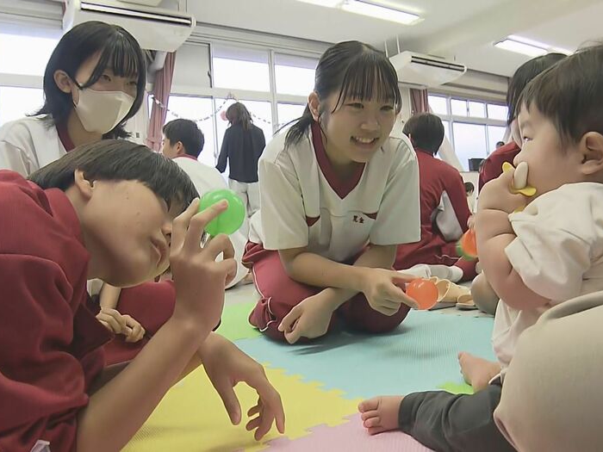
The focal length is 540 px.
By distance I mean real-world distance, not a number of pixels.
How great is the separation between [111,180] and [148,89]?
4385 millimetres

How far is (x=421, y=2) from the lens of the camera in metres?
4.74

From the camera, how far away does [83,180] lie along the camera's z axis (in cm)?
70

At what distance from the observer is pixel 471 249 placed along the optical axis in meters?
1.06

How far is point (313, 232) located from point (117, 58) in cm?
68

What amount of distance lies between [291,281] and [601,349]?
1085 millimetres

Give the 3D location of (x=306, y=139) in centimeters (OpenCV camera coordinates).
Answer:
(1, -22, 140)

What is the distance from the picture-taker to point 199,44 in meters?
5.19

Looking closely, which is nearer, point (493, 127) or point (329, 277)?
point (329, 277)

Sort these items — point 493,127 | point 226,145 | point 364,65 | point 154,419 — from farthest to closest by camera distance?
1. point 493,127
2. point 226,145
3. point 364,65
4. point 154,419

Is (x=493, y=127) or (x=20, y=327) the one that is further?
(x=493, y=127)

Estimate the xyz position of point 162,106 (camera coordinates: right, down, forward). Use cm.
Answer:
(-121, -104, 478)

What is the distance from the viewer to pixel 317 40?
575 centimetres

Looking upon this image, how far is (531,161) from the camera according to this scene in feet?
2.19

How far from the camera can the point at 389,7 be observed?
4.82m

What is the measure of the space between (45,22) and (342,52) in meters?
4.06

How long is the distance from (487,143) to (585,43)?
7536 millimetres

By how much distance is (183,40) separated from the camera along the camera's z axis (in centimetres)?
436

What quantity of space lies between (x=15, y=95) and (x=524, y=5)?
4404 millimetres

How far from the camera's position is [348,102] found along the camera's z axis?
4.18ft

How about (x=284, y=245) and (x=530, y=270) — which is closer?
(x=530, y=270)

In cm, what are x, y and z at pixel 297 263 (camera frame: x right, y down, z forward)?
(-1, 10, 142)

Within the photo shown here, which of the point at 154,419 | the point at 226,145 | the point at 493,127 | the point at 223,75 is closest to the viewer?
the point at 154,419
